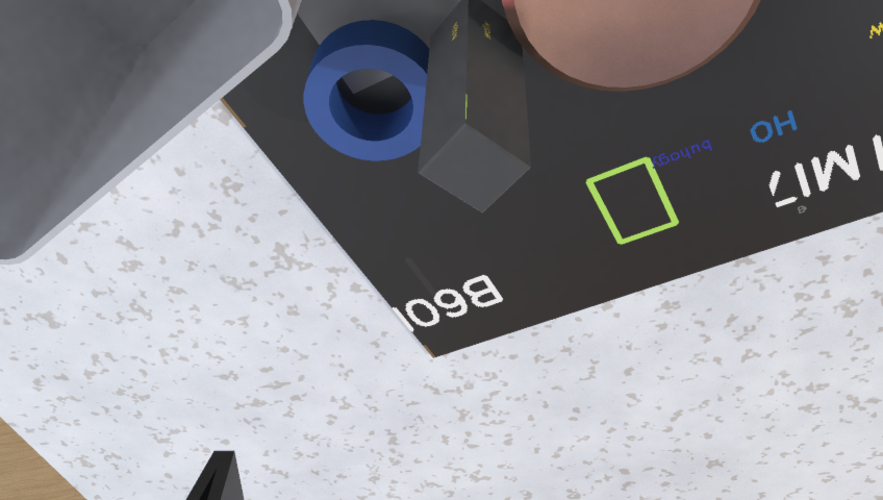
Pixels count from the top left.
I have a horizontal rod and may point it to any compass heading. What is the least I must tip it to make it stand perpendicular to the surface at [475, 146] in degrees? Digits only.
90
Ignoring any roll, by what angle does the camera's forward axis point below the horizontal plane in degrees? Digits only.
48
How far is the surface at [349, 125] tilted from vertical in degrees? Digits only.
0
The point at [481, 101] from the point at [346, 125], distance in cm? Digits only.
8.7
